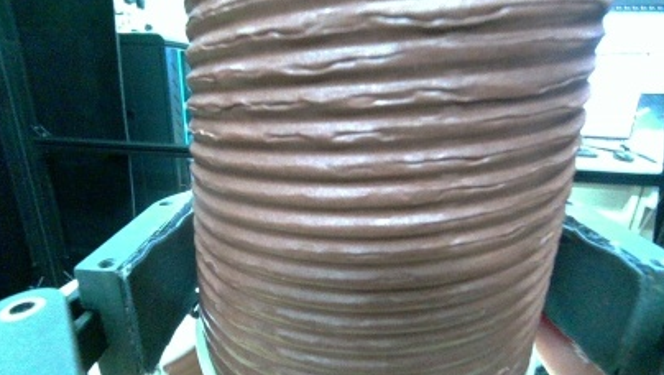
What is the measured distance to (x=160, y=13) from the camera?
4.408ft

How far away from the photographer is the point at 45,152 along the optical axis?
46.60 inches

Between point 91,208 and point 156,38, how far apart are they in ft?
2.09

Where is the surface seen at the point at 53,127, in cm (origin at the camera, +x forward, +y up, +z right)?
(117.0, 19.9, -92.1)

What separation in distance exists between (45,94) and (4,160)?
9.67 inches

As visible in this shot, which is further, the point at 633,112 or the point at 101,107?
the point at 633,112

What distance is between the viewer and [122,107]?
3.749 feet

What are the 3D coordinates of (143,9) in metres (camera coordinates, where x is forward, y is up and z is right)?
(1.326, 0.668, -0.704)

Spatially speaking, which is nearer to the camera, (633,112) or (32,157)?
(32,157)

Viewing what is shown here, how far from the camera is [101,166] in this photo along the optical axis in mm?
1195

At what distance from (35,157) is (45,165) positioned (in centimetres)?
4.5

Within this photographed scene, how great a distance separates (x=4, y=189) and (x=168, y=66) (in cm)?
65.4

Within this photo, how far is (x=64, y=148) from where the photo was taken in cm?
116.7

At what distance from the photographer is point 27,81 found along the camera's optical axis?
1118 mm

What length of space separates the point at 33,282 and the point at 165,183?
22.15 inches

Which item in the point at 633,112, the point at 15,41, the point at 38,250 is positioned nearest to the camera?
the point at 15,41

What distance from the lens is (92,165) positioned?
1.20m

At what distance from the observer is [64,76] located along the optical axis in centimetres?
112.0

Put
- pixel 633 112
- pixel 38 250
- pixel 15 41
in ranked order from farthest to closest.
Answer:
pixel 633 112 → pixel 38 250 → pixel 15 41

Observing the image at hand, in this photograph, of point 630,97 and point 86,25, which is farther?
point 630,97

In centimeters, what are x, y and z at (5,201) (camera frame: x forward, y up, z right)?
(114.3, -4.5, -105.3)

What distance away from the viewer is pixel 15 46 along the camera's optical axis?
107.5 centimetres

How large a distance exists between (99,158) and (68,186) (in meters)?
0.17
